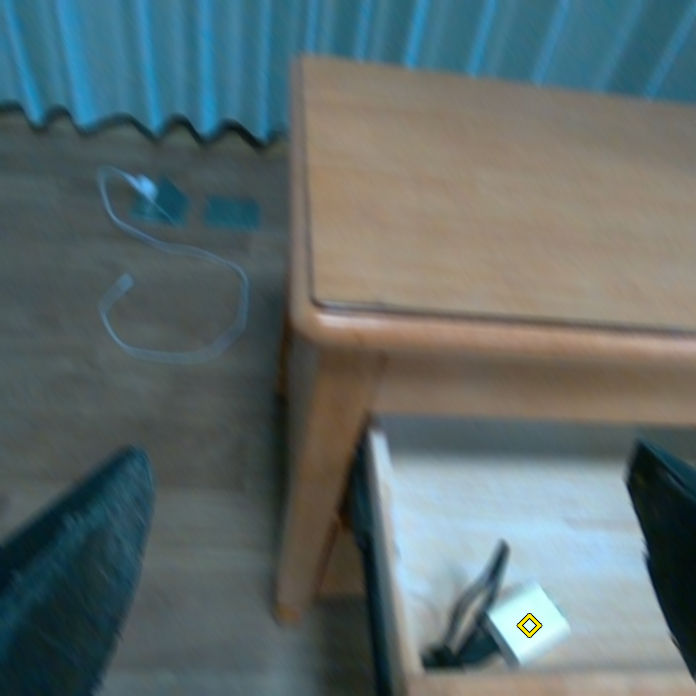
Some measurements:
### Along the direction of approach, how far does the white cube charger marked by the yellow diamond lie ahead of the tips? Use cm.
17.1 cm

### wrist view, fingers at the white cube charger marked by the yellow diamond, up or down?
Down

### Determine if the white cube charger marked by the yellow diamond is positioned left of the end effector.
Nope

